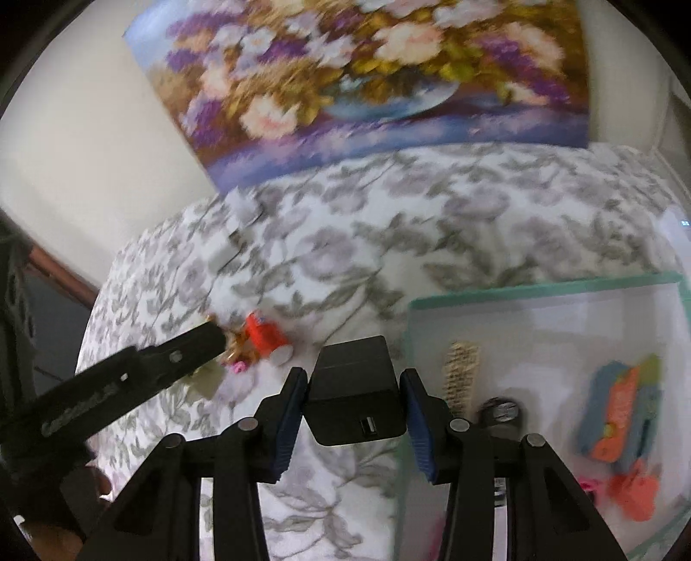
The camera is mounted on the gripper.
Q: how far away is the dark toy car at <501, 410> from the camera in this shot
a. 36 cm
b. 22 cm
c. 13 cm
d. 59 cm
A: c
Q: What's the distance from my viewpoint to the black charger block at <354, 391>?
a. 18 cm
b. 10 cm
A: b
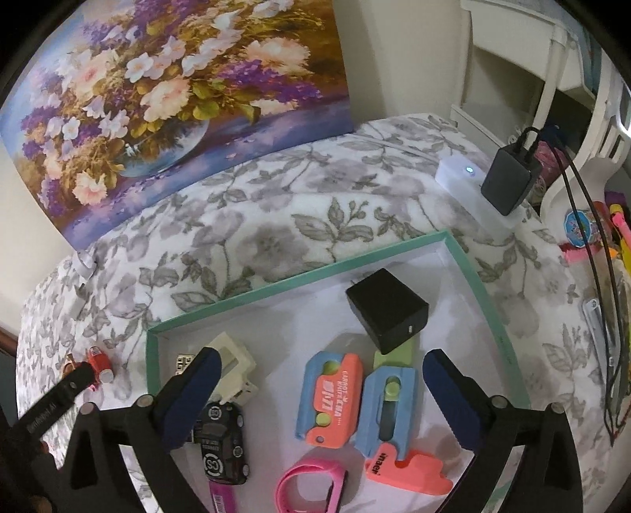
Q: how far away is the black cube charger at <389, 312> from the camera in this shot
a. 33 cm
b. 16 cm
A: b
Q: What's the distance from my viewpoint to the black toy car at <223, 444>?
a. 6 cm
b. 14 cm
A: b
